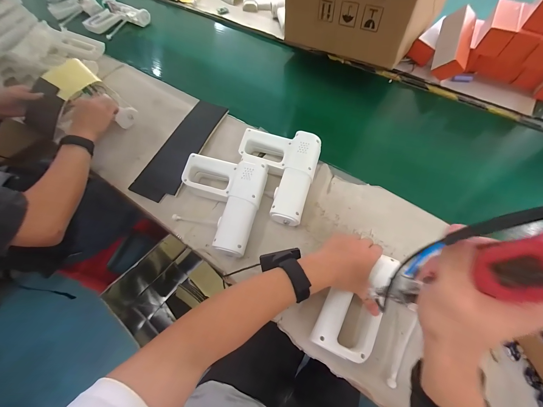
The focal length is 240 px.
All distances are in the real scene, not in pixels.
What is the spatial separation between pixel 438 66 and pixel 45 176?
3.200ft

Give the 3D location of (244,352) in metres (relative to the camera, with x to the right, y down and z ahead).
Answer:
(-0.065, 0.352, 0.555)

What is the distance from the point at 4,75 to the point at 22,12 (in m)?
0.236

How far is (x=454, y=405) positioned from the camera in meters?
0.198

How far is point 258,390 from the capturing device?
528 millimetres

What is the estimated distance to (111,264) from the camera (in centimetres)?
120.4

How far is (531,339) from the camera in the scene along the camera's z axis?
36.4cm

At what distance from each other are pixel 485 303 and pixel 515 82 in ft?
2.724

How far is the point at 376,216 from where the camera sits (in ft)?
1.627

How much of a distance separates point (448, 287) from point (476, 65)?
0.825 meters

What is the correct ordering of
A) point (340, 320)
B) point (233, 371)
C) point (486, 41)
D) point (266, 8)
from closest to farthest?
point (340, 320) → point (233, 371) → point (486, 41) → point (266, 8)

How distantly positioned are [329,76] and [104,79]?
0.750 metres

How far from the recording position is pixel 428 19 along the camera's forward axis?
72.0cm

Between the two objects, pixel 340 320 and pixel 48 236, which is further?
pixel 48 236

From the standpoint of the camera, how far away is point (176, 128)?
0.654m

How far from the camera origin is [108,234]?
0.772m

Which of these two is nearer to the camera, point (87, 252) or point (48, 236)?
point (48, 236)

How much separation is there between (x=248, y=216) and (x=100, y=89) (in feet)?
2.209

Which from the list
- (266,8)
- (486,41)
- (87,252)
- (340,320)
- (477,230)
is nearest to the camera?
(477,230)

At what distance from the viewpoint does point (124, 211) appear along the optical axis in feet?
2.524

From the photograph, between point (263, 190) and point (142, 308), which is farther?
point (142, 308)

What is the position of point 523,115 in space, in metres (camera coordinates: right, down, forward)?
(0.654, -0.227, 0.611)

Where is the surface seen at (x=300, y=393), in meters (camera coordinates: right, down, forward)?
(0.061, 0.405, 0.501)
